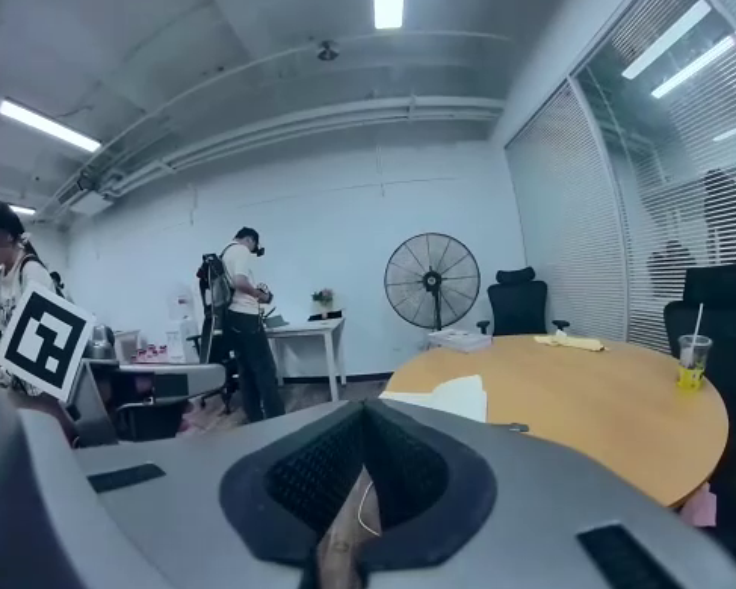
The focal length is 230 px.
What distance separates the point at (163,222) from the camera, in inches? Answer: Looks like 96.9 inches.
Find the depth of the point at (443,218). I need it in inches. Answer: Looks like 89.2 inches.
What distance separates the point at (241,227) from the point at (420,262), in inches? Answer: They're about 81.0 inches apart.
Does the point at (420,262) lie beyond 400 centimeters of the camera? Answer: No.
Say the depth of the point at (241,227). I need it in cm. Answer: Looks like 238.9 centimeters.
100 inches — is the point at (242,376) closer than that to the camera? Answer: Yes.
